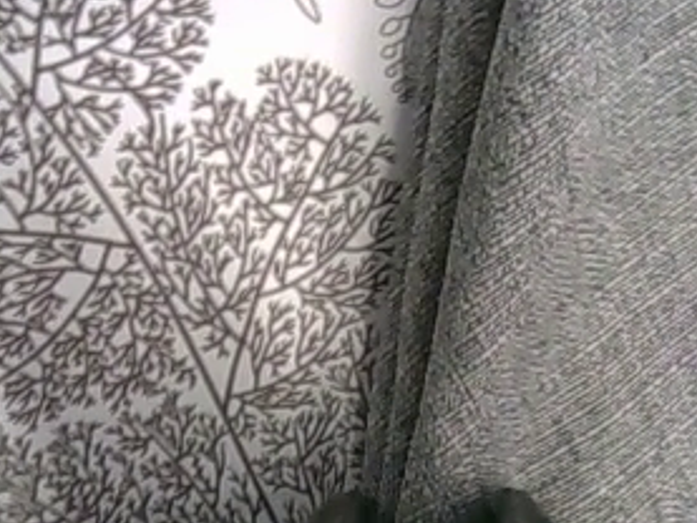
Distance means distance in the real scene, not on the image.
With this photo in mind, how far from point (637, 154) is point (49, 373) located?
0.093 meters

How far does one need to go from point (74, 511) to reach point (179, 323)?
0.031 m

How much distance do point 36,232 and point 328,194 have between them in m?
0.041

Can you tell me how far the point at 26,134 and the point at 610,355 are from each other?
90 mm

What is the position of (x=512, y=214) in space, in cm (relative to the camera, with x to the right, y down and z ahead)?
(2.4, -0.7, 14.6)

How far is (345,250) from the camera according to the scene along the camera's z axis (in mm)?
151

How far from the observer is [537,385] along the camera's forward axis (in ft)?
0.482

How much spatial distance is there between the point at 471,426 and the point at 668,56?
6.5 centimetres

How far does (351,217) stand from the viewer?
0.151 m

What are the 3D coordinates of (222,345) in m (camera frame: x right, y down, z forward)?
(-0.018, 0.013, 0.146)

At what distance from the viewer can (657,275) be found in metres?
0.154

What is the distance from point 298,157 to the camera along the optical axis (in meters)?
0.149

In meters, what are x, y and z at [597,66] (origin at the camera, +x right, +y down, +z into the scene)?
(0.037, -0.029, 0.150)

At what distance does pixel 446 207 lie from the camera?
0.492ft

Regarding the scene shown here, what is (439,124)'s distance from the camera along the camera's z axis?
151 mm

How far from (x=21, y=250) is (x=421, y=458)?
6.3 centimetres

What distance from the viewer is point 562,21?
0.486ft

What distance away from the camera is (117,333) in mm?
142
